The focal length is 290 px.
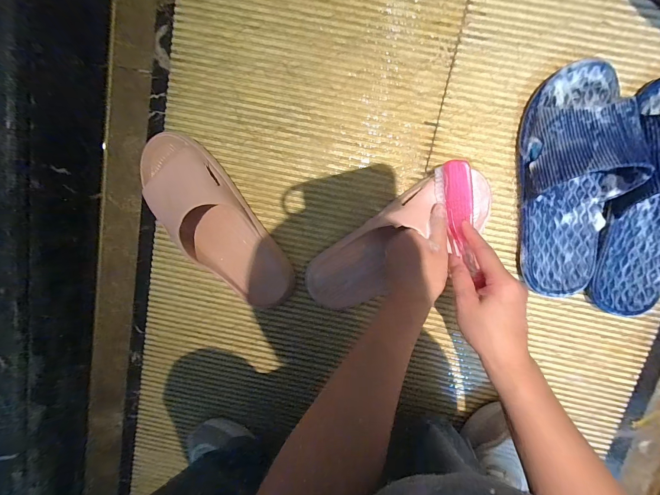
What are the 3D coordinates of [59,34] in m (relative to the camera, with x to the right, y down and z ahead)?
(-0.317, -0.249, 0.335)

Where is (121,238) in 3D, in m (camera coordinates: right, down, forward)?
(-0.312, -0.013, 0.428)

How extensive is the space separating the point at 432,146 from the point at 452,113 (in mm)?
46

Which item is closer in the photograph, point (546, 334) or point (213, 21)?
point (213, 21)

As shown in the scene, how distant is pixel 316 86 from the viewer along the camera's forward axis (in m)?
0.366

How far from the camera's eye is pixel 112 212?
1.386 ft

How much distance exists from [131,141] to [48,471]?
517 mm

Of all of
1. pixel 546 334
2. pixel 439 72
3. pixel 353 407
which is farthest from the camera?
pixel 546 334

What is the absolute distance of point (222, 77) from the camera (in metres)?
0.370

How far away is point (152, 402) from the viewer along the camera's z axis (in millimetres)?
461

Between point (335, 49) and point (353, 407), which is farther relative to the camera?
point (335, 49)

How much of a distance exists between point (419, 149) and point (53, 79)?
45.0cm

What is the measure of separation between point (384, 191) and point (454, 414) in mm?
342

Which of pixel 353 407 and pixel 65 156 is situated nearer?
pixel 353 407

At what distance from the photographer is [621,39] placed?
1.106ft

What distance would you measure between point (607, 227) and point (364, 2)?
1.338ft

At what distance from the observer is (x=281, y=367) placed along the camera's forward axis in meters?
0.429

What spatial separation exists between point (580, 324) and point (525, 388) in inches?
8.29

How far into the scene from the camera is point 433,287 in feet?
0.990

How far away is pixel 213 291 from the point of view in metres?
0.424

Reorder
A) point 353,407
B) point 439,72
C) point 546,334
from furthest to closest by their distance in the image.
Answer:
point 546,334
point 439,72
point 353,407

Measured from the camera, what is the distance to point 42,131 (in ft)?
1.092

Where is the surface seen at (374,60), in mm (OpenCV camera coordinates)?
(55, -233, 357)
